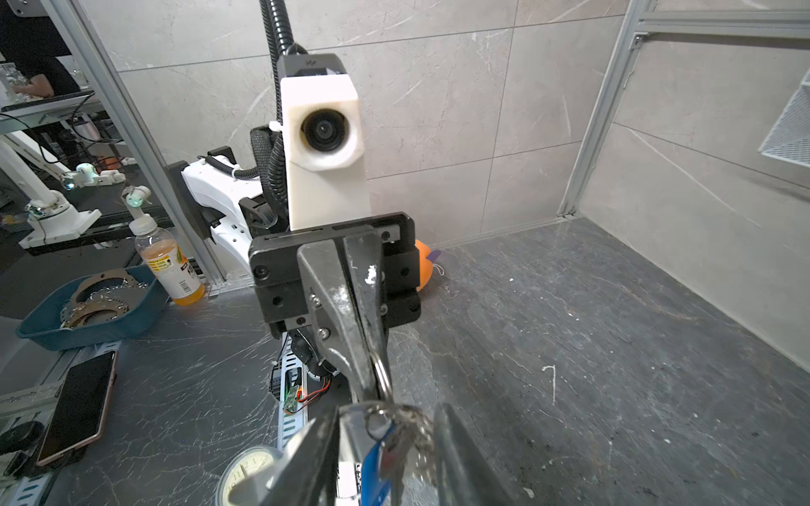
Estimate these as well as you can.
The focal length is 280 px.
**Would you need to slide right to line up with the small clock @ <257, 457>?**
no

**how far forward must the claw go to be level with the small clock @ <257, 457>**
~0.162 metres

